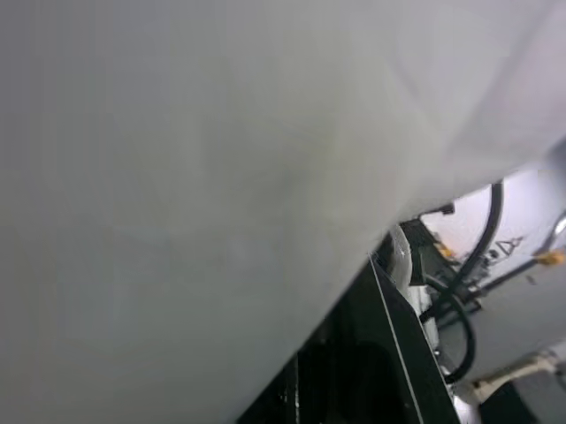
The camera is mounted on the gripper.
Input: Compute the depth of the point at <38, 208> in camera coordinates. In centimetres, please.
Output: 9.1 centimetres.
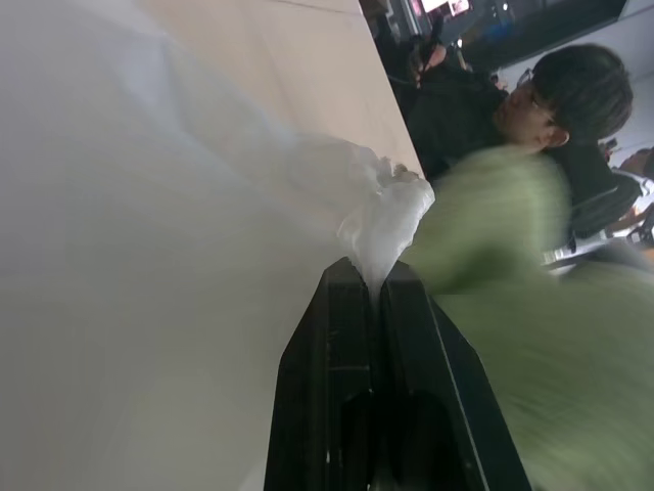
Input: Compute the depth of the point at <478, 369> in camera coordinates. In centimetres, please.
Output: 6.2 centimetres.
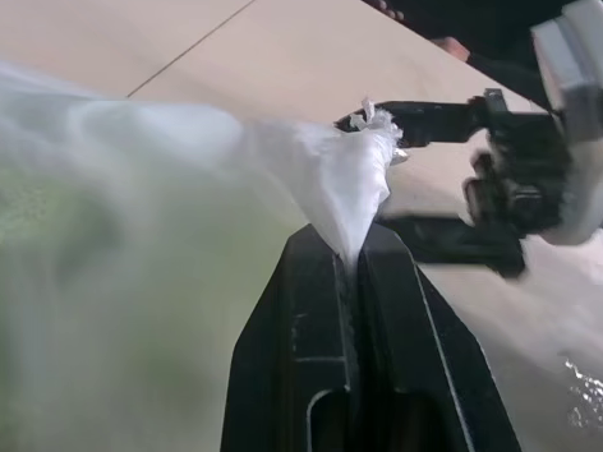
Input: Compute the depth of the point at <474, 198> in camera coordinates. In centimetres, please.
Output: 21.8 centimetres.
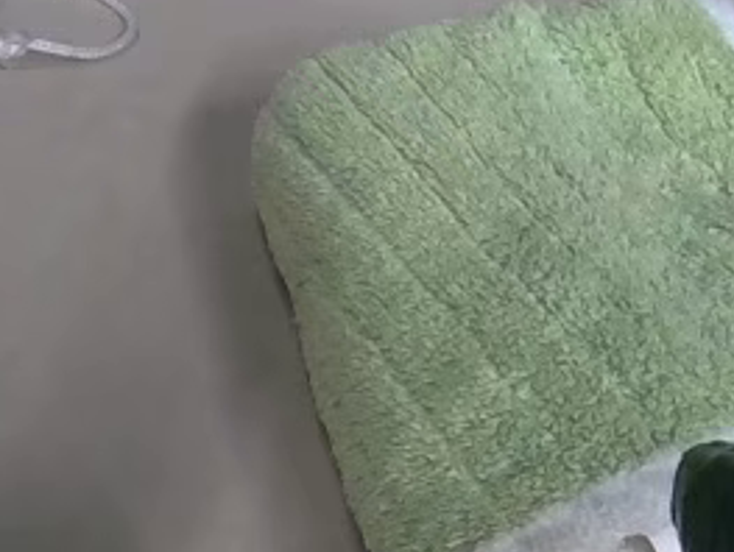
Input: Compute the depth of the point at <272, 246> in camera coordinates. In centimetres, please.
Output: 20.4 centimetres.
